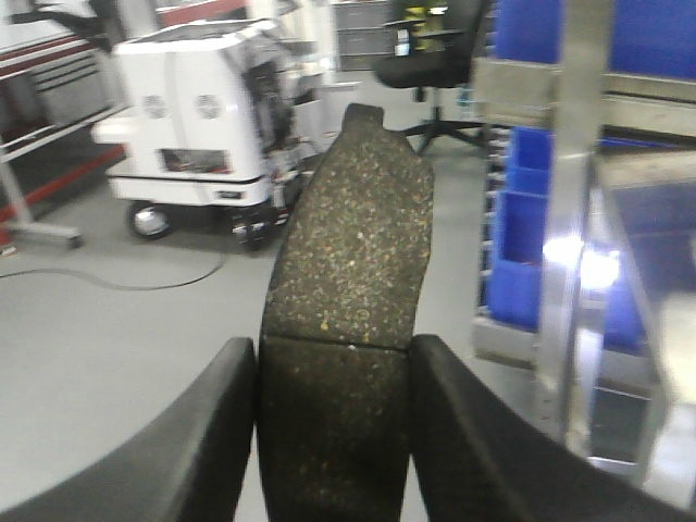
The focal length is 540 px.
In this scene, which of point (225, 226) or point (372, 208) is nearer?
point (372, 208)

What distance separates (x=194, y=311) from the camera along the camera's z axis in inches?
75.21

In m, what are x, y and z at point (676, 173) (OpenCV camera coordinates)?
(0.445, -0.083, 0.701)

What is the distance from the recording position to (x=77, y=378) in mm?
1676

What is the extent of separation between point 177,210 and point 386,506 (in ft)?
7.813

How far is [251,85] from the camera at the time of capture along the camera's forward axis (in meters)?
1.979

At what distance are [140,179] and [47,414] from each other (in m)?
1.018

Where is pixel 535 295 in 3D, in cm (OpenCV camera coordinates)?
(41.1, 11.9, 110.2)

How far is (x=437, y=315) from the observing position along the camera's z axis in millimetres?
1712

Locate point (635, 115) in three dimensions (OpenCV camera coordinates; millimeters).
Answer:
(456, -185, 818)

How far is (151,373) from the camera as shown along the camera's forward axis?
1.659m

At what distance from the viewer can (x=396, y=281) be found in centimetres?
11.8

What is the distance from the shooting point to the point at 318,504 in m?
0.112

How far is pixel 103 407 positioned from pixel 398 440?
65.37 inches

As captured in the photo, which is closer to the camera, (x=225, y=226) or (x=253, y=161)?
(x=253, y=161)

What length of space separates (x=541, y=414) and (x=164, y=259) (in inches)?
65.65

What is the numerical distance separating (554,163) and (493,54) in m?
0.244

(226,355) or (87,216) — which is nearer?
(226,355)

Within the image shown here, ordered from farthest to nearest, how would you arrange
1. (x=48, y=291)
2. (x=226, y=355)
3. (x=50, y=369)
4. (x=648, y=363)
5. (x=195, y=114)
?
(x=48, y=291)
(x=195, y=114)
(x=50, y=369)
(x=648, y=363)
(x=226, y=355)

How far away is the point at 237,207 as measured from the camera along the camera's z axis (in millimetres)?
2210

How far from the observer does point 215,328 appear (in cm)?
181.5

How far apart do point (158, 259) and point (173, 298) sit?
1.057 ft

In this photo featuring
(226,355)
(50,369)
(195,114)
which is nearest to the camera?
(226,355)
